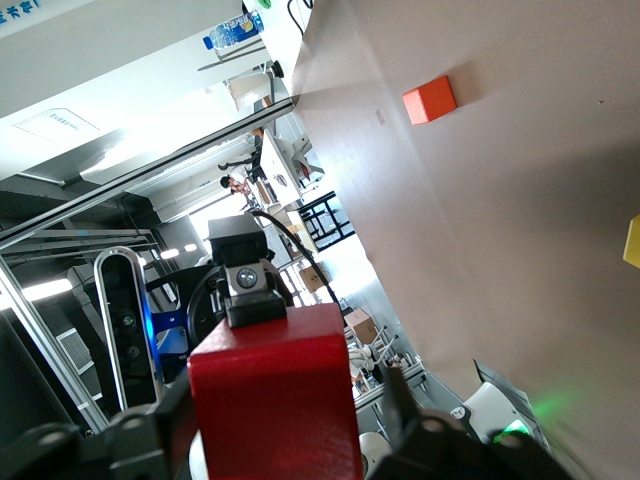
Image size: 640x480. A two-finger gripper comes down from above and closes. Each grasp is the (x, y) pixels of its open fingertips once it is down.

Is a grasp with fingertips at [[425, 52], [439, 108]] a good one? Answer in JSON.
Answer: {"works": false, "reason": "finger_hits_object"}

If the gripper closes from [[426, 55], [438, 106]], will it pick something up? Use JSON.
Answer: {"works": false, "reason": "finger_hits_object"}

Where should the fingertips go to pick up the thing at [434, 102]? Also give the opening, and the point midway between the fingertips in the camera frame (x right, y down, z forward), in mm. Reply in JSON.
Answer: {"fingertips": [[424, 75], [439, 122]], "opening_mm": 71, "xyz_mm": [159, -208, 563]}

